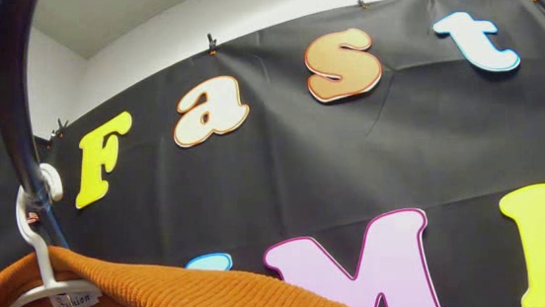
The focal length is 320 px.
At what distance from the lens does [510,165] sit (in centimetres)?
52.1

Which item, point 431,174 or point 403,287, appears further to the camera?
point 431,174

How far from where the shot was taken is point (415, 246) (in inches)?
20.60

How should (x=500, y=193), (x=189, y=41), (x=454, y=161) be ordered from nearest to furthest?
(x=500, y=193) → (x=454, y=161) → (x=189, y=41)

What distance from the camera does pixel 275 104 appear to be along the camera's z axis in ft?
2.604

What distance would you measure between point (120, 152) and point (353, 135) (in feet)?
2.339

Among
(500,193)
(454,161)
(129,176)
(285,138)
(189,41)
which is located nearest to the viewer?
(500,193)

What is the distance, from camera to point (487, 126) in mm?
578

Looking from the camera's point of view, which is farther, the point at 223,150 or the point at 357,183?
the point at 223,150

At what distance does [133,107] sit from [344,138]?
0.742m

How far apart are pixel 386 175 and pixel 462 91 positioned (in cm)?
30.8

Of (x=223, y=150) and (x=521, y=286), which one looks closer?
(x=521, y=286)

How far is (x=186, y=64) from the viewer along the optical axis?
103.4 cm

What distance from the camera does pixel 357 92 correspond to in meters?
0.729

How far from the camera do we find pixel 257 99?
0.825m

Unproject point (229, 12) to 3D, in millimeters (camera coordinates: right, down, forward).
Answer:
(-277, -876, 1565)

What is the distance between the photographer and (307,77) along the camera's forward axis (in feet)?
2.643

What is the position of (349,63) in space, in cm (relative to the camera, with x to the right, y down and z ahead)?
(18.3, -27.1, 78.1)

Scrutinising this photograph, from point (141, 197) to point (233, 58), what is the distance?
530mm

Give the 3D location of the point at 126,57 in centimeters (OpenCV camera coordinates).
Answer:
(-93.8, -71.5, 176.4)

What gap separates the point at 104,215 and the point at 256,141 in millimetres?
537

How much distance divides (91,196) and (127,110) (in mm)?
345

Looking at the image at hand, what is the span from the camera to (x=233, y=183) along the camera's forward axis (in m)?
0.733
